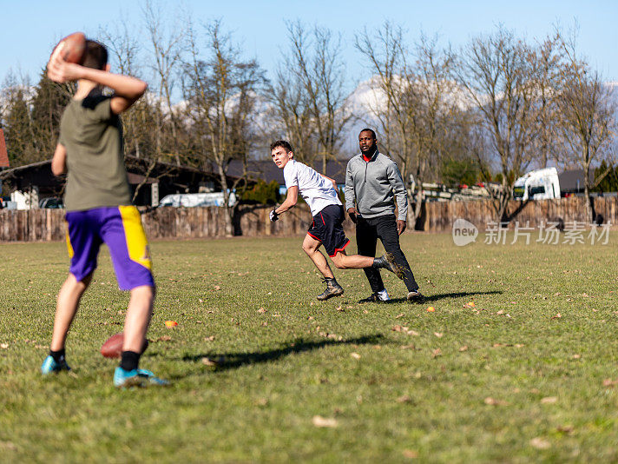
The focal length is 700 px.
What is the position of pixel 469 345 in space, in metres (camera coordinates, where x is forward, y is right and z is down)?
(5.88, 1.34, 0.95)

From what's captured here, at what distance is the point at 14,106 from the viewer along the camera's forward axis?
206ft

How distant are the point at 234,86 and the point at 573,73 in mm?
19169

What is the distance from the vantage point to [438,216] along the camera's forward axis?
43825 mm

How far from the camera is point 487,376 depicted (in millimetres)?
4629

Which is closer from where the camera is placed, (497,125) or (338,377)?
(338,377)

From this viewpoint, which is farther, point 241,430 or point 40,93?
point 40,93

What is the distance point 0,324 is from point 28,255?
17240 millimetres

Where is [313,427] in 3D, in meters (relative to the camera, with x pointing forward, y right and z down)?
(3.40, 0.02, 0.95)

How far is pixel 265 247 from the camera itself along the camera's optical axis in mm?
28365

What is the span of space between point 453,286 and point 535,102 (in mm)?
31220

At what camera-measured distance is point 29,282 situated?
1304 centimetres

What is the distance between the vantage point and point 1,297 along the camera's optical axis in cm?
1050

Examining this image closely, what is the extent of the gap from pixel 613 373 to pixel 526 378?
0.66m

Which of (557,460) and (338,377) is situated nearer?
(557,460)

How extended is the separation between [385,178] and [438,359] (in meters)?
3.80

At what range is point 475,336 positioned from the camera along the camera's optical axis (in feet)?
20.8

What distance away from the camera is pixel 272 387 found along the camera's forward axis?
168 inches

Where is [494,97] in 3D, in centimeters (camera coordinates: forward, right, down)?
(4005, 1058, -766)

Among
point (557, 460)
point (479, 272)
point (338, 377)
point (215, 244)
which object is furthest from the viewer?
point (215, 244)

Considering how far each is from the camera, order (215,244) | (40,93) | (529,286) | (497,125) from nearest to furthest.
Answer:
1. (529,286)
2. (215,244)
3. (497,125)
4. (40,93)

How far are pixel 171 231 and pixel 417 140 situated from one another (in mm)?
15783

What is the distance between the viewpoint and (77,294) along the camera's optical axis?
178 inches
